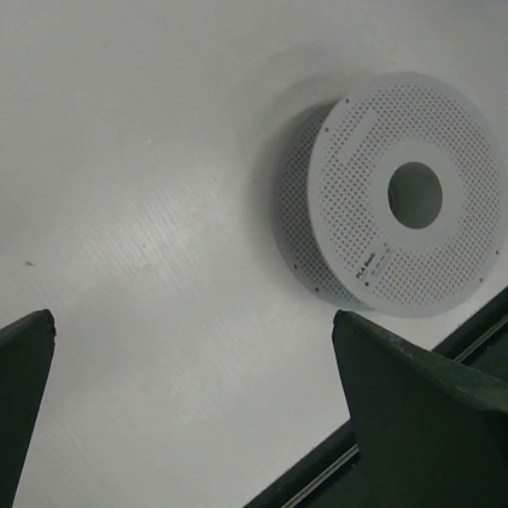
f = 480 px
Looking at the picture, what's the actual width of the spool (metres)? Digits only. 0.202
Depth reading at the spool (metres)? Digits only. 0.414
